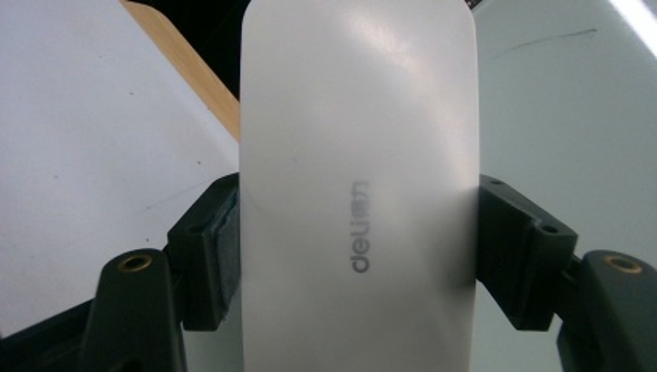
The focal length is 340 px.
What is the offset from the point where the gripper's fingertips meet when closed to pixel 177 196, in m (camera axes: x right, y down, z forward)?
(-0.141, 0.003, 0.182)

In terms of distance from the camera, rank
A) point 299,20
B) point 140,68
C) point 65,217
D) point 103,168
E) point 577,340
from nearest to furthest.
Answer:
point 577,340 → point 299,20 → point 65,217 → point 103,168 → point 140,68

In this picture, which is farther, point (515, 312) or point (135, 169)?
point (135, 169)

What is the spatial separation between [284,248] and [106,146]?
9.97 inches

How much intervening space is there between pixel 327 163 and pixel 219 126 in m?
0.346

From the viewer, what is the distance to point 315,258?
0.288ft

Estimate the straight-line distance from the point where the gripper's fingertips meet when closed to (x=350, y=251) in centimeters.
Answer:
2.7

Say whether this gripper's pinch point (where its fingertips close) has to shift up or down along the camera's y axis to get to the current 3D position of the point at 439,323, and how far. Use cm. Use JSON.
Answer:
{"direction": "down", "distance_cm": 3.0}

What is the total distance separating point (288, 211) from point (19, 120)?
25.6 cm

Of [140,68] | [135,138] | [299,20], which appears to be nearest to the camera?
[299,20]

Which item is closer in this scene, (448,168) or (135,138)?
(448,168)

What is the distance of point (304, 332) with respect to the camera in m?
0.089

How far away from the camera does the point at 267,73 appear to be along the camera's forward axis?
8.7 centimetres

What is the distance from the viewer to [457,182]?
88 mm

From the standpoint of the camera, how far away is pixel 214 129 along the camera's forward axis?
0.390m

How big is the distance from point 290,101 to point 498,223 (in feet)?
0.198

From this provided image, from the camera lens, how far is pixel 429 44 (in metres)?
0.088

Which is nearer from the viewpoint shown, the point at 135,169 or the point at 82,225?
the point at 82,225

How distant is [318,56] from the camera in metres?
0.088

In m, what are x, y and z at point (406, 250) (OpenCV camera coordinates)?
(0.020, 0.017, 0.087)

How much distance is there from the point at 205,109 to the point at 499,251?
0.384 meters

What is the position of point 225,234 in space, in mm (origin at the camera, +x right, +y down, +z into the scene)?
(-23, 11, 76)

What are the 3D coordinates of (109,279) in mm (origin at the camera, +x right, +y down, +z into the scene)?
(-40, 17, 61)

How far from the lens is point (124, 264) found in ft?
0.216

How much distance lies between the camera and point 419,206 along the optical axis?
8.7 centimetres

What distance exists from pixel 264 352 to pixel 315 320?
0.054 feet

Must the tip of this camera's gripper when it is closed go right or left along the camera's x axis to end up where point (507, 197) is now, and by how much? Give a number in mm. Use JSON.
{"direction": "right", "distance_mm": 35}
